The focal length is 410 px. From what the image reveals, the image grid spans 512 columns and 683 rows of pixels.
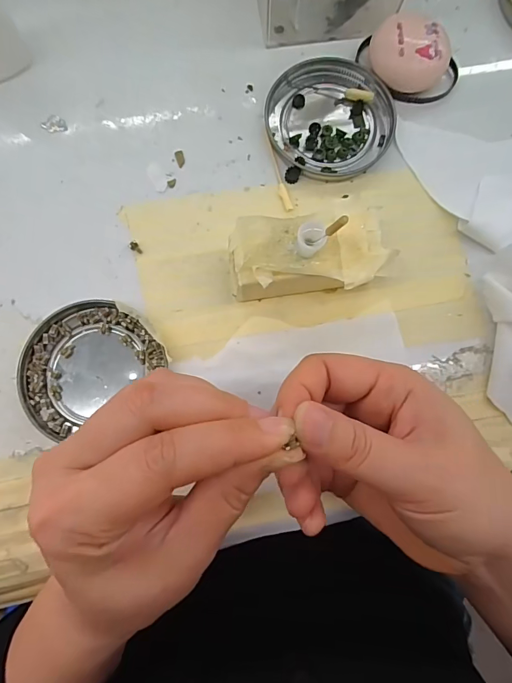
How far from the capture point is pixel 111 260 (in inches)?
9.65

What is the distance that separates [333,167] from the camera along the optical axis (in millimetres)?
256

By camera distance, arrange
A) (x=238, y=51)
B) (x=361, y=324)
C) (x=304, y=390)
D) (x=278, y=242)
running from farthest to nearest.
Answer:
(x=238, y=51)
(x=361, y=324)
(x=278, y=242)
(x=304, y=390)

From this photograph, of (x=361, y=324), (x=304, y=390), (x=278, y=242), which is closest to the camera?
(x=304, y=390)

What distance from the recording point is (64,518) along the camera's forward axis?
0.414 feet

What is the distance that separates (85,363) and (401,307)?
0.614ft

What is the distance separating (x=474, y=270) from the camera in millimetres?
245

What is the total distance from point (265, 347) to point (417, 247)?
11.1cm

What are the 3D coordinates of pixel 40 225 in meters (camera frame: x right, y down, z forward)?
(-0.130, -0.070, 0.248)

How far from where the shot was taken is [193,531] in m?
0.145

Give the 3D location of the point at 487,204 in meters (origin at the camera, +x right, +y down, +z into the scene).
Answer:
(0.141, -0.083, 0.249)

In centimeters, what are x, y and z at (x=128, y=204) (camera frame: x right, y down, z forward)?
(-7.8, -8.4, 25.0)

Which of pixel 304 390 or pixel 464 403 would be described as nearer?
pixel 304 390

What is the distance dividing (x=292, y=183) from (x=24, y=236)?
16.6cm

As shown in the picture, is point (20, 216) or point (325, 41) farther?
point (325, 41)

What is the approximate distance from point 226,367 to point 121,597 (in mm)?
122

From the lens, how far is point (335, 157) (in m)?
0.257

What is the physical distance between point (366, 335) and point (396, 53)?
171 millimetres

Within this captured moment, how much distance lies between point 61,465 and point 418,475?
0.411ft

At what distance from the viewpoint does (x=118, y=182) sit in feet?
0.832

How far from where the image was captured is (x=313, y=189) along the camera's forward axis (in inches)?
10.02

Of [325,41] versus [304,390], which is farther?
[325,41]

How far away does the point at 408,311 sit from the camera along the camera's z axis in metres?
0.242
